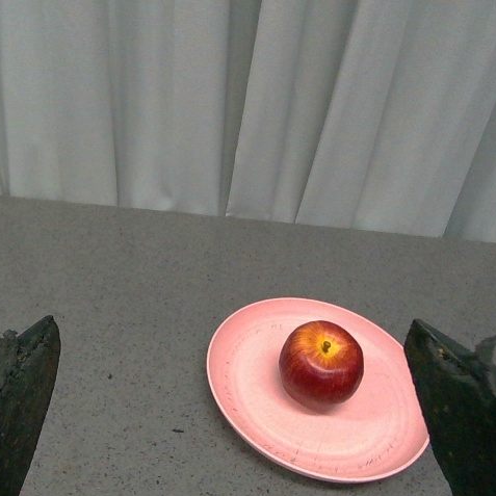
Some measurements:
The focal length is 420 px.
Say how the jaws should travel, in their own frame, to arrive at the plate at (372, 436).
Move the gripper 16.4 cm to the right, 27.8 cm down and 17.5 cm forward.
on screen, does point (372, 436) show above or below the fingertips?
In the image, point (372, 436) is below the fingertips.
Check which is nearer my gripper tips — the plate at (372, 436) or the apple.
It would be the apple.
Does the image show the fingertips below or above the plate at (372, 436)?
The fingertips appear above the plate at (372, 436) in the image.
